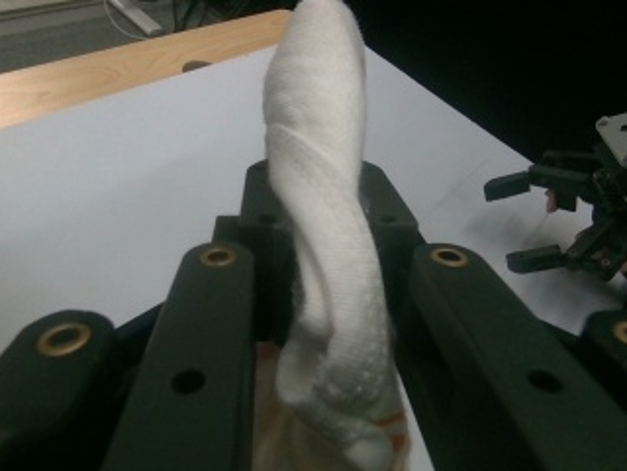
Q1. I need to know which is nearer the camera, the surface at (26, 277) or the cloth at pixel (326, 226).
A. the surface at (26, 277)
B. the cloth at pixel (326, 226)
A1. B

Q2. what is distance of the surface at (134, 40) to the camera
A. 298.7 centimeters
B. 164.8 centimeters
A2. B

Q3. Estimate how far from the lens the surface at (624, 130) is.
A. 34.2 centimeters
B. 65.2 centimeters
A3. A

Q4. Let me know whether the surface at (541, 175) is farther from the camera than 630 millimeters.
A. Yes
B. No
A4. B

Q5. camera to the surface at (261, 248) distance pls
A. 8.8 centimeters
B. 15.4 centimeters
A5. A

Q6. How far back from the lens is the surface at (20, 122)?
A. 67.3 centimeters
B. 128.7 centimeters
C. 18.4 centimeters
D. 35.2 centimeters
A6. D

